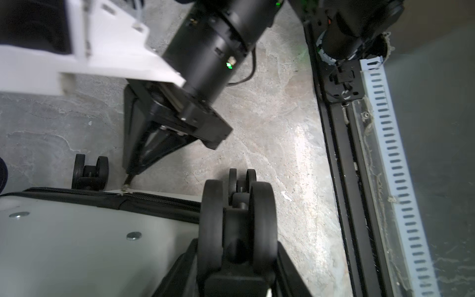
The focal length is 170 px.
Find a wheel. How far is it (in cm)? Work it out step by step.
Location: (210, 229)
Edge pixels: (198, 232), (222, 232)
Apparent size = 222 - 198 = 24 px
True size ≈ 1.1 cm
Distance from the camera = focal length * true size / apparent size = 170 * 1.1 / 24 = 7.8 cm
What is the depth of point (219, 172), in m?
0.310
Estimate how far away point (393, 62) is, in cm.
31.2
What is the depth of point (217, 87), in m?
0.143
